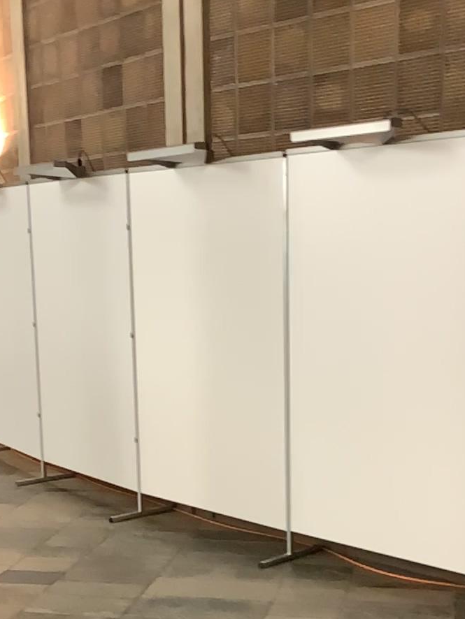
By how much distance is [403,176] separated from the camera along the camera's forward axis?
4796 millimetres

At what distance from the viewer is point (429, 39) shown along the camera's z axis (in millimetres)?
5006

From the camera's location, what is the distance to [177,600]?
4754mm

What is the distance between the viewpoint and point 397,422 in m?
4.87

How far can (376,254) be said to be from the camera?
490cm

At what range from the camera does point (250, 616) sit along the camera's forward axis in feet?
14.9

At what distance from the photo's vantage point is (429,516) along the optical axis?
4.80m
